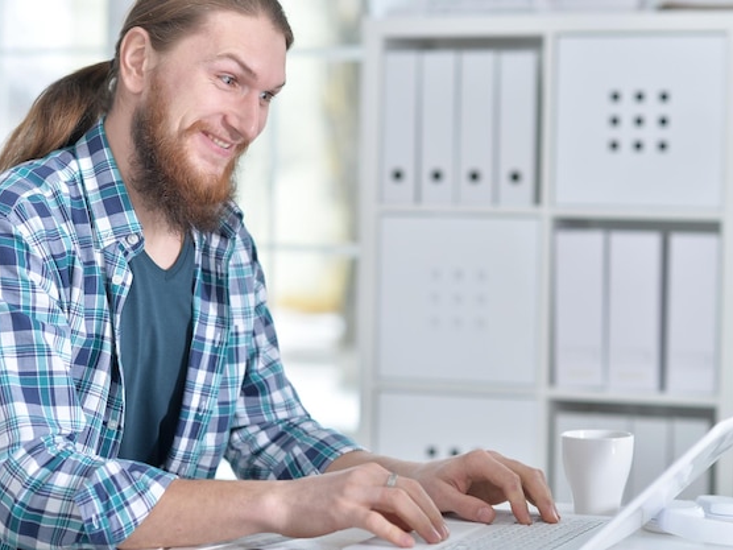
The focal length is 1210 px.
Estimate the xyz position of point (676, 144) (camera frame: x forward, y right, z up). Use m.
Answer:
(2.70, 0.70, 0.29)

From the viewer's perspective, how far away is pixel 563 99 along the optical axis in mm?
2757

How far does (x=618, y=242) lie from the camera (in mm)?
2733

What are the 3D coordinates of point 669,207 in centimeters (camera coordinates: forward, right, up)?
(272, 68, 15)

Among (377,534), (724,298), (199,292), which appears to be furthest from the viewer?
(724,298)

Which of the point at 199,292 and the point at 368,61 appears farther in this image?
the point at 368,61

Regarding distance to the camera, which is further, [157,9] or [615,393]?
[615,393]

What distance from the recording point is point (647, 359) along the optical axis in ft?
8.94

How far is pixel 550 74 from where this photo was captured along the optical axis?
9.05 ft

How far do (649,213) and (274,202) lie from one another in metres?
1.29

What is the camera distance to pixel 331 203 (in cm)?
397

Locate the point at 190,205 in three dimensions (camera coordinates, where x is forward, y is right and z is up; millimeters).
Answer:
(1600, -233, 93)

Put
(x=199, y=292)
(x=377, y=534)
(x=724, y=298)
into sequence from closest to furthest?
(x=377, y=534) < (x=199, y=292) < (x=724, y=298)

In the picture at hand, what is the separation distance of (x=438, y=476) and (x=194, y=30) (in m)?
0.68

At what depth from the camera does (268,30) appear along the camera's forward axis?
1.63 metres

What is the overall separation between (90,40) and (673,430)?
2.20m

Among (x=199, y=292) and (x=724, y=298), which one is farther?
(x=724, y=298)

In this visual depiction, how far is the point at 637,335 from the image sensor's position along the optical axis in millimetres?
2725

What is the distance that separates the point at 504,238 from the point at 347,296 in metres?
1.29

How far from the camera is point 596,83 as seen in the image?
108 inches

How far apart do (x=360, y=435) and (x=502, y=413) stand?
348 mm

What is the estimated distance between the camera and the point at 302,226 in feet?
13.0

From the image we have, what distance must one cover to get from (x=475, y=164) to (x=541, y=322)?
40 cm
